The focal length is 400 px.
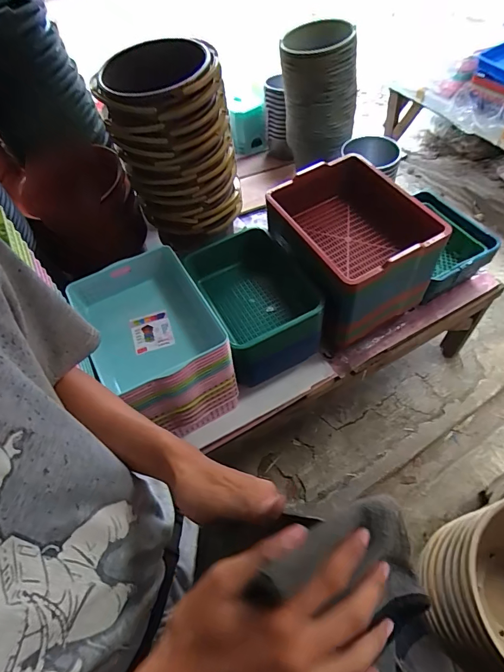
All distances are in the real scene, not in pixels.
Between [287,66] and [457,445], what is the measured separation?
4.576ft

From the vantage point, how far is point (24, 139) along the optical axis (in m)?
1.06

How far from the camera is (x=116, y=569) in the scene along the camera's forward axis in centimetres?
36.0

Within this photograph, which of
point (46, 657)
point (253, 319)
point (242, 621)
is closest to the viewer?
point (242, 621)

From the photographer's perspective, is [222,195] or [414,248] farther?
[222,195]

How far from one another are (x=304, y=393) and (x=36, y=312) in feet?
2.70

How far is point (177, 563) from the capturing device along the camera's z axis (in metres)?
0.47

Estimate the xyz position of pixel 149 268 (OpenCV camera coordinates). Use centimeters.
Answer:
(-24.7, -16.1, 94.8)

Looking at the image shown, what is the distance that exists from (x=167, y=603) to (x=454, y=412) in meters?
1.36

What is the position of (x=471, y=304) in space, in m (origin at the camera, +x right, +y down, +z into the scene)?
(0.680, -0.097, 1.226)

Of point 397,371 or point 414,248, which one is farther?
point 397,371

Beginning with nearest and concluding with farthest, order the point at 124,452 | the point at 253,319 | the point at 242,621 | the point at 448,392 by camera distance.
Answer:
the point at 242,621 → the point at 124,452 → the point at 253,319 → the point at 448,392

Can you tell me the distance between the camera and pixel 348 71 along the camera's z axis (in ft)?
3.92

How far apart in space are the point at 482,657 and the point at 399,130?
2279 millimetres

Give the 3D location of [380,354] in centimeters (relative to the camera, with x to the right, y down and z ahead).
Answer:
(38.0, 5.4, 116.9)

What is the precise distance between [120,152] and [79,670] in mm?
960

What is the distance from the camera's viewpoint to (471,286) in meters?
1.25

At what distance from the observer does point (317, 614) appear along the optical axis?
0.865ft

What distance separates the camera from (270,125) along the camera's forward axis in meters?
1.55

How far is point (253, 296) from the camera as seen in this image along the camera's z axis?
105.4 centimetres

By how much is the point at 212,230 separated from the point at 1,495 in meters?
0.94

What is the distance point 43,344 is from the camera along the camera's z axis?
40.1cm

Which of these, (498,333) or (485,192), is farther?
(485,192)
